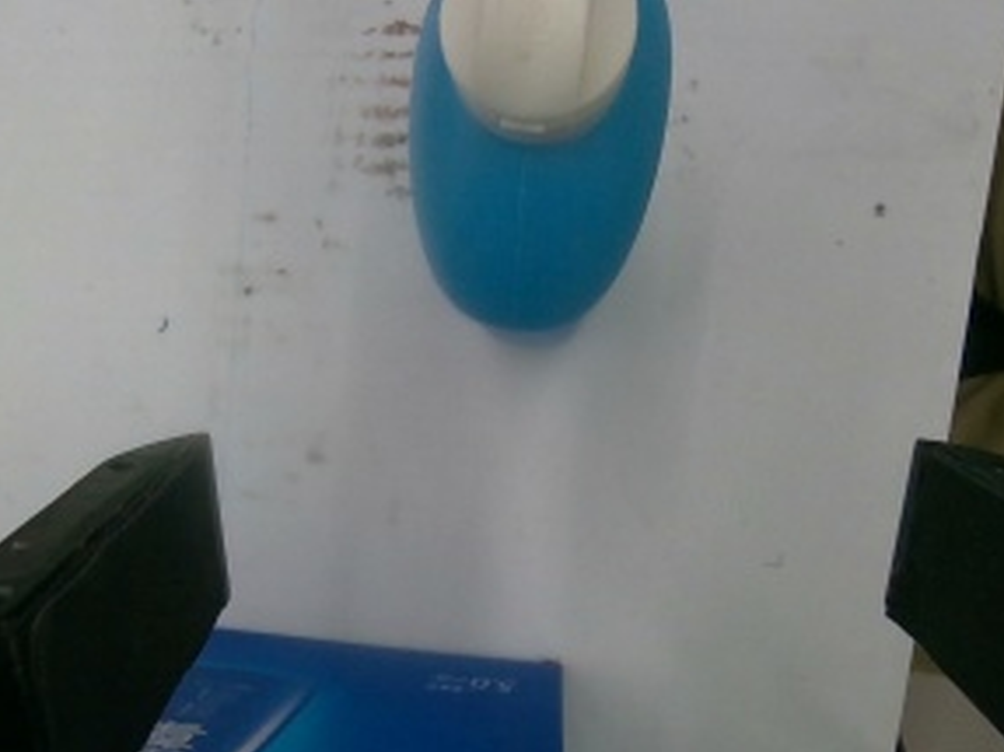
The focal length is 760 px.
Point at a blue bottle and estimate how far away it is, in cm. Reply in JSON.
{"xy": [543, 68], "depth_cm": 12.3}
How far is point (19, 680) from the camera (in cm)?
6.0
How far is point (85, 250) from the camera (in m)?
0.33
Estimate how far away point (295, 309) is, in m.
0.32
